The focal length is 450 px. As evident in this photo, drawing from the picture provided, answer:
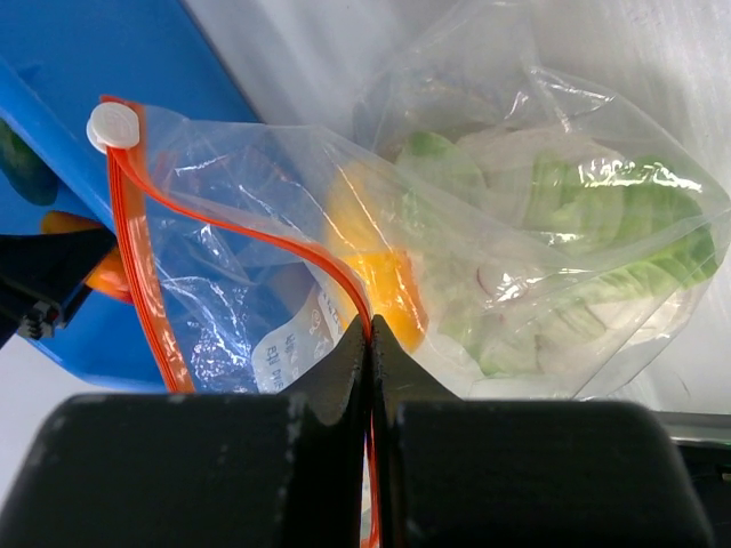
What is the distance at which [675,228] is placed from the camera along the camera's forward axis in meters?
0.184

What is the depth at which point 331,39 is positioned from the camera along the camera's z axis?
0.772 feet

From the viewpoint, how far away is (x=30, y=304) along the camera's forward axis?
0.347 m

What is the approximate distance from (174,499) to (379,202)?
0.196 metres

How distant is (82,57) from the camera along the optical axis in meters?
0.187

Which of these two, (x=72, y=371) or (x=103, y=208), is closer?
(x=103, y=208)

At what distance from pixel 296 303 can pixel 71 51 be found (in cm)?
13.9

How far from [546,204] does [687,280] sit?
0.218 ft

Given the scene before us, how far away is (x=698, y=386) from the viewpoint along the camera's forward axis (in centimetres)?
28.0

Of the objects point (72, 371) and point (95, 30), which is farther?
point (72, 371)

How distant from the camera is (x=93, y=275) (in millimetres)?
375

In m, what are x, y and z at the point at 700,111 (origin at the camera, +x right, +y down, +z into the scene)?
(0.144, -0.066, 0.190)

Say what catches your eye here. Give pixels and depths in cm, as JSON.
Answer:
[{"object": "white zipper slider", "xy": [112, 127], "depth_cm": 16.1}, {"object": "yellow-orange fruit", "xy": [383, 244], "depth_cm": 21.9}]

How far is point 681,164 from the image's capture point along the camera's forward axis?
18.6 centimetres

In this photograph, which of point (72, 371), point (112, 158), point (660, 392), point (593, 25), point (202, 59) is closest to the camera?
point (112, 158)

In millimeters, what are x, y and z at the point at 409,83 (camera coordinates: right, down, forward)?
(23, -96, 235)

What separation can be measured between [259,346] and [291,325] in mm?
18

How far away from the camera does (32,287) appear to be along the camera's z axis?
0.342 metres
